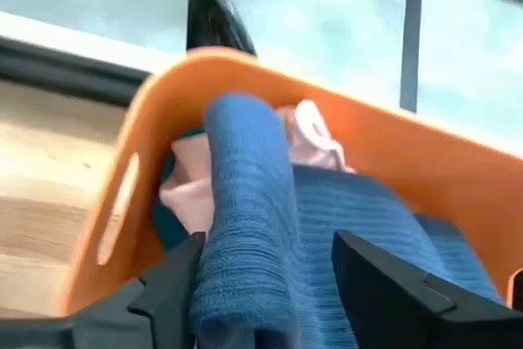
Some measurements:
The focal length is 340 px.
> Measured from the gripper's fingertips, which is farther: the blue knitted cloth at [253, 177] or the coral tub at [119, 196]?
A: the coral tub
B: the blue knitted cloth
A
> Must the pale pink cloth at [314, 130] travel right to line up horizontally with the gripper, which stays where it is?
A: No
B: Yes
A
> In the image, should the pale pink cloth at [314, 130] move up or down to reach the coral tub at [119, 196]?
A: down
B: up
A
